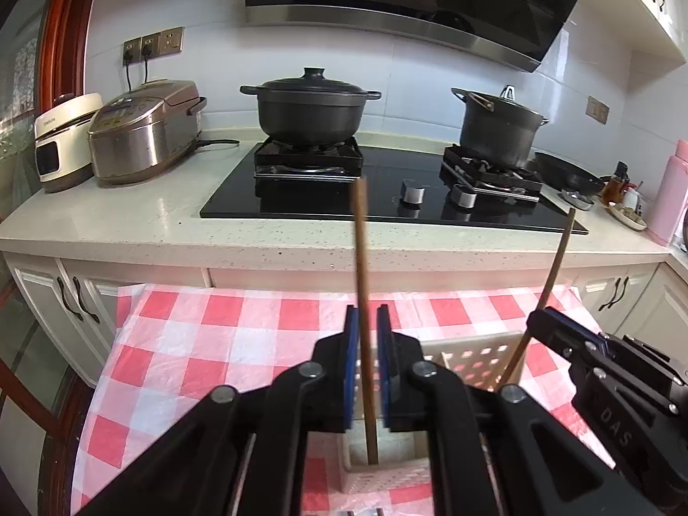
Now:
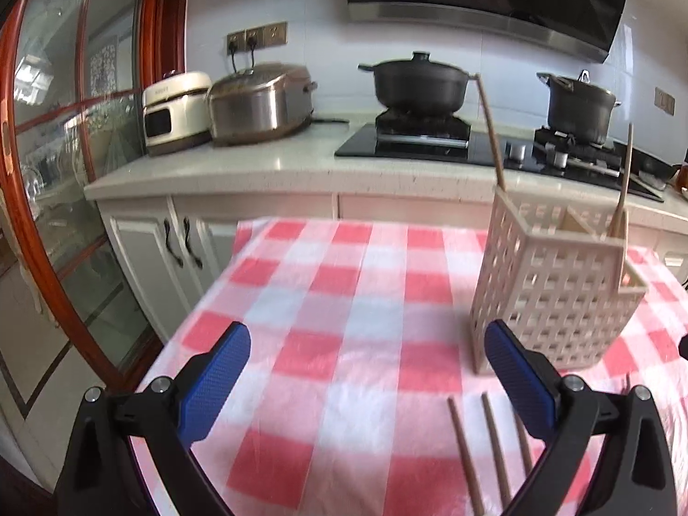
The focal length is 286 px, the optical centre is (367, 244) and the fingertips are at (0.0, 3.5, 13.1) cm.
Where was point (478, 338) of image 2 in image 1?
[343, 455]
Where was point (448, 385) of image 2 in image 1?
[315, 503]
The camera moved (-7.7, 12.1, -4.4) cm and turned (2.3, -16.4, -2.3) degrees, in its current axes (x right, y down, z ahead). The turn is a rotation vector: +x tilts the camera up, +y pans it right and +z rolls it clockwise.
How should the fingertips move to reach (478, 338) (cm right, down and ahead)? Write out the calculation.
In image 1: (343, 455)
Lens distortion: too large to triangulate
Estimated depth ≈ 23.8 cm
Right of the camera ≈ 10.1 cm
Down from the camera ≈ 8.6 cm
From the fingertips = (right, down, depth) - fingertips = (10.1, 8.6, 23.8) - (0.0, 3.5, 13.1) = (10.1, 5.1, 10.7) cm
Would the fingertips close on that exact spot? no
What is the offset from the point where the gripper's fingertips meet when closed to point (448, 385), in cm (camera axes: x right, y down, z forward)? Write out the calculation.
In image 1: (315, 503)
Lens distortion: too large to triangulate
Estimated depth ≈ 22.0 cm
Right of the camera ≈ 7.0 cm
Down from the camera ≈ 12.2 cm
From the fingertips = (right, down, depth) - fingertips = (7.0, 12.2, 22.0) - (0.0, 3.5, 13.1) = (7.0, 8.7, 8.9) cm
Would the fingertips close on that exact spot? no
